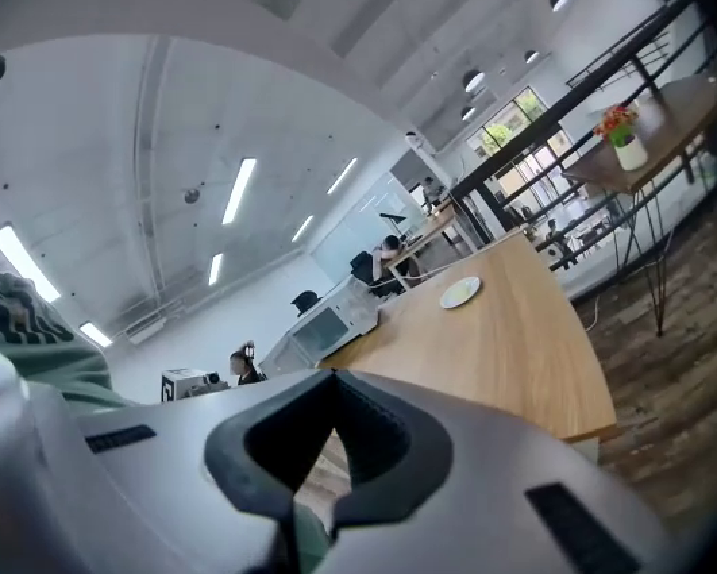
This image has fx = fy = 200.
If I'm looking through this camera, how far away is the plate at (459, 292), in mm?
670 mm
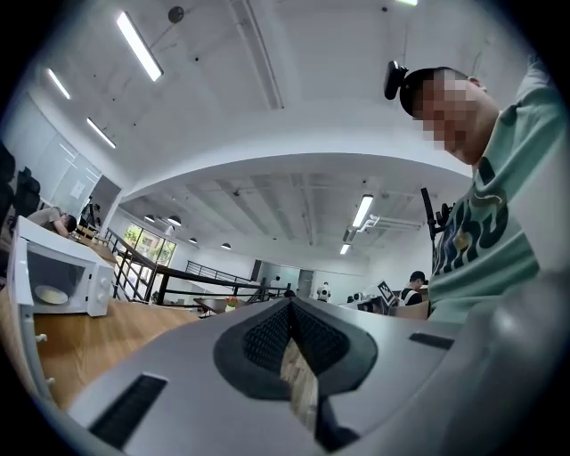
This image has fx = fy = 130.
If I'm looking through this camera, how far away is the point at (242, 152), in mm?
1239 mm
